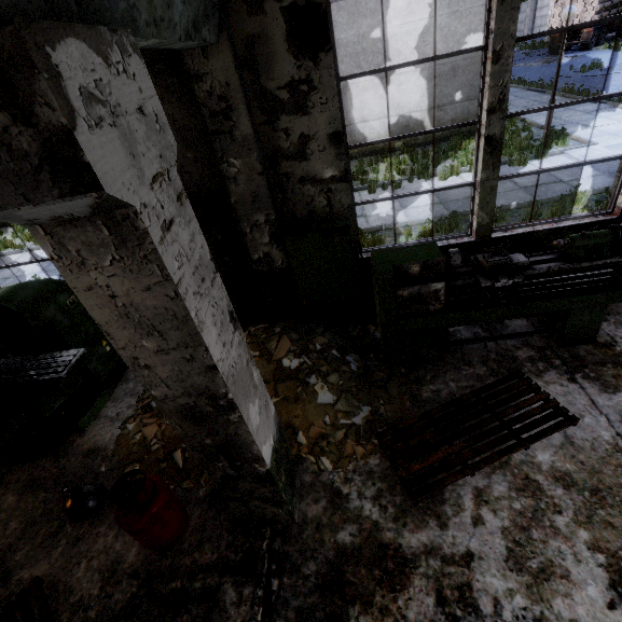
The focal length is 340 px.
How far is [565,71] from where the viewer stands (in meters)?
20.0

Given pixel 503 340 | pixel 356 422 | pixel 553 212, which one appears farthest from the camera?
pixel 553 212

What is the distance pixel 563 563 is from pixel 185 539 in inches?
135

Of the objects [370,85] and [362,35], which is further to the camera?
[370,85]

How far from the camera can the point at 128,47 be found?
1.63 m

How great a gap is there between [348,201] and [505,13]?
8.26 feet

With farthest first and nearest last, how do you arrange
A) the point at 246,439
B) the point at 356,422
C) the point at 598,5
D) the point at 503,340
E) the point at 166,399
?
1. the point at 598,5
2. the point at 503,340
3. the point at 356,422
4. the point at 246,439
5. the point at 166,399

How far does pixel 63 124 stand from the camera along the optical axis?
3.93 ft

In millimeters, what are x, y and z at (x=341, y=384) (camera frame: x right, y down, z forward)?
(385, 934, 4423)

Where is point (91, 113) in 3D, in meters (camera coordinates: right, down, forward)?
(-0.84, -0.76, 1.32)

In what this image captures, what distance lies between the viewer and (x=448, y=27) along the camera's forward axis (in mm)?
11227

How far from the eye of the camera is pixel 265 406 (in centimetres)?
298

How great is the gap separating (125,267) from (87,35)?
95 cm

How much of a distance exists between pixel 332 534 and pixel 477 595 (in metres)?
1.26

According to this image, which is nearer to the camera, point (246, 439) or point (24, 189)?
point (24, 189)

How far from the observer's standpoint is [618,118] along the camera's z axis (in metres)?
11.7

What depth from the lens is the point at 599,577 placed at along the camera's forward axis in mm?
2726

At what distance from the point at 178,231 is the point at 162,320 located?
1.64 feet

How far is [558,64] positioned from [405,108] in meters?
4.73

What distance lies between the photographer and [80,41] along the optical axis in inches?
51.5

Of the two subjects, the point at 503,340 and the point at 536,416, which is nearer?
the point at 536,416

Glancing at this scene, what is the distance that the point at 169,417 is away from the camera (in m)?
2.45

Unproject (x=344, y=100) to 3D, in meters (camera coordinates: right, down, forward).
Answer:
(1.23, -7.78, 12.59)
